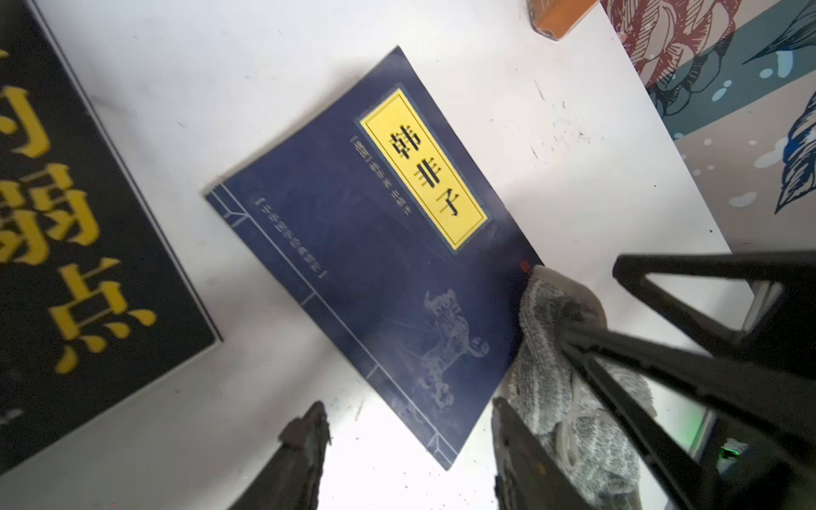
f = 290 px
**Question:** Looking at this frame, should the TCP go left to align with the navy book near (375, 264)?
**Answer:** Yes.

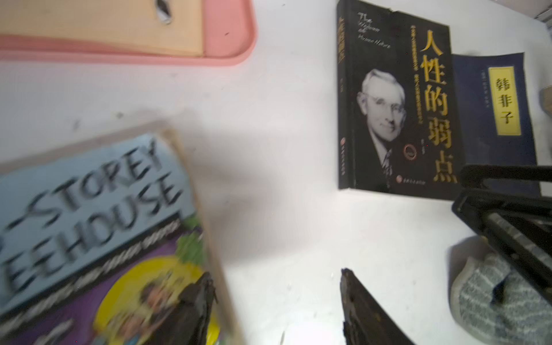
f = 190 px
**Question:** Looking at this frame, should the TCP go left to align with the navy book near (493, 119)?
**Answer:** No.

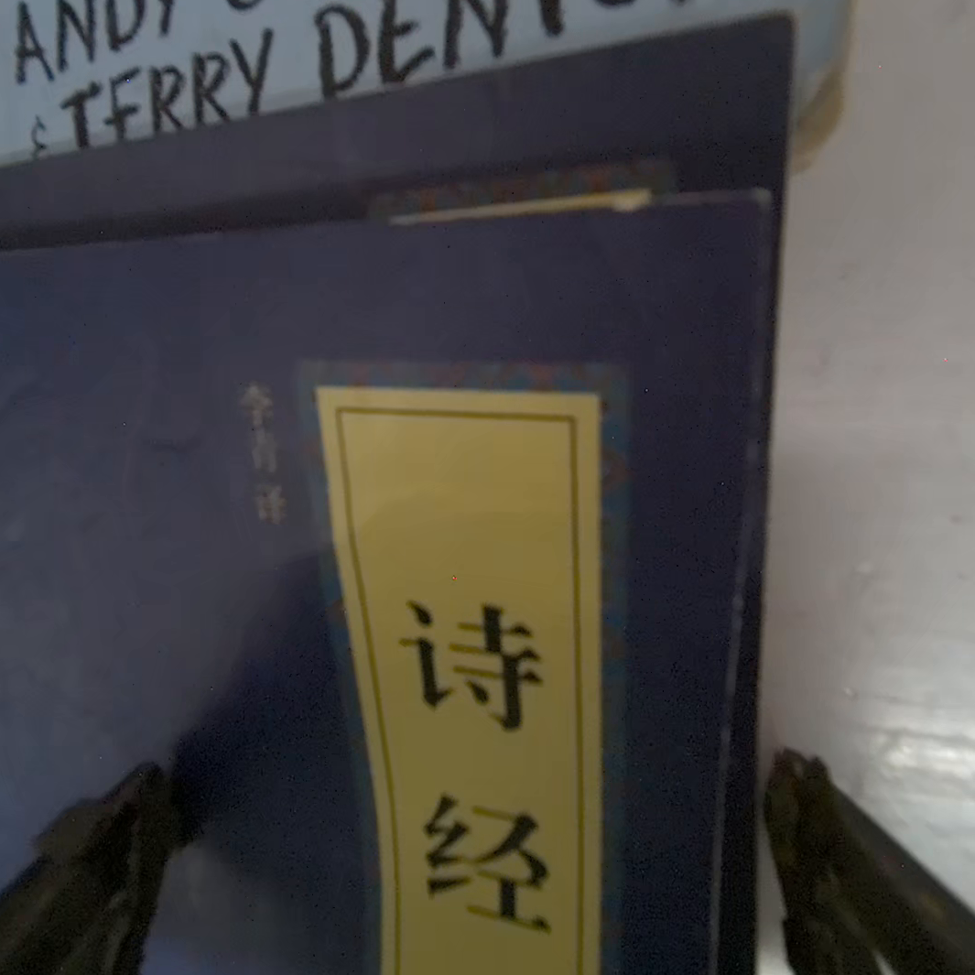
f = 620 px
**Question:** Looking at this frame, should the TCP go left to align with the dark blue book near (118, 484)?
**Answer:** Yes.

